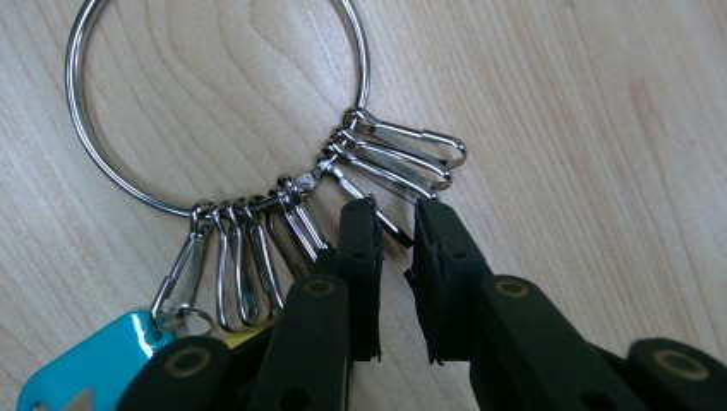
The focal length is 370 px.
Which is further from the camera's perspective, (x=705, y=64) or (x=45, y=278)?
(x=705, y=64)

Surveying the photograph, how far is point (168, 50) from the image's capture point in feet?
0.360

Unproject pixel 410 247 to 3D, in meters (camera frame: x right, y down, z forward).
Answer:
(0.016, 0.013, 0.120)

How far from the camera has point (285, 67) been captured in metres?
0.114

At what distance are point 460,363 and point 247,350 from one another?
84 mm

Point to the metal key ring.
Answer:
[103, 161]

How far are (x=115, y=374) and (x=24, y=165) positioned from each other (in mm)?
67

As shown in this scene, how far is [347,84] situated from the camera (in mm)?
116

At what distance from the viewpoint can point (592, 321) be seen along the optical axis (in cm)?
12.7

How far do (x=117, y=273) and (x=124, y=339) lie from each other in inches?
0.76

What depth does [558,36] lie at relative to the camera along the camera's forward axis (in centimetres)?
12.3

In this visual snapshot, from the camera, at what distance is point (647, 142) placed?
127 mm

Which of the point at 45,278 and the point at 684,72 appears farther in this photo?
the point at 684,72

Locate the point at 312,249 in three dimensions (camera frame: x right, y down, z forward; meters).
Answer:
(-0.015, 0.013, 0.114)

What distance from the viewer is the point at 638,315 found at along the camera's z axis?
0.129m

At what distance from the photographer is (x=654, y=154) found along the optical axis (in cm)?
12.8

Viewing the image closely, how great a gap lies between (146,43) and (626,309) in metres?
0.178
